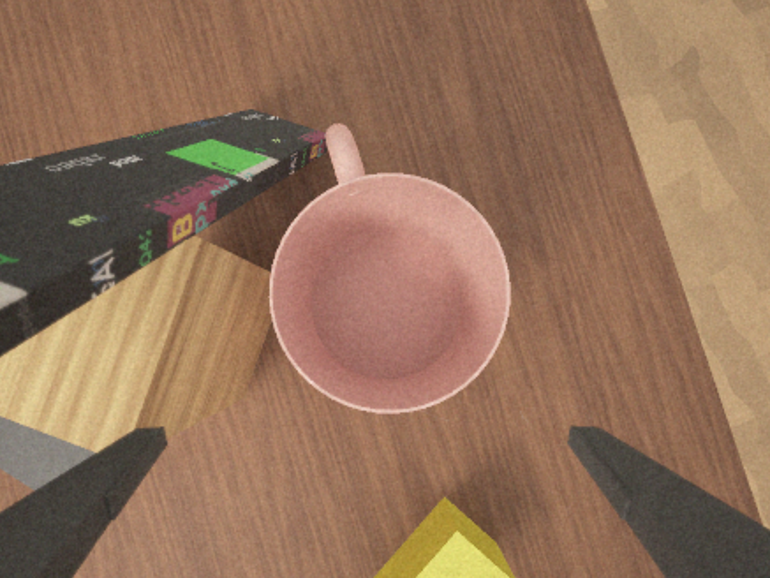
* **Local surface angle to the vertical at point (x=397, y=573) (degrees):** 0 degrees
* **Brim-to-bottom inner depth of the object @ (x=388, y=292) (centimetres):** 6.8 centimeters
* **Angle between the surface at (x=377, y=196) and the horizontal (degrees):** 89 degrees
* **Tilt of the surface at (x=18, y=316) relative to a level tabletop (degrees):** 90 degrees
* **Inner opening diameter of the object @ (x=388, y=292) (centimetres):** 7.5 centimeters
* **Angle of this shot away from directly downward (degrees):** 5 degrees
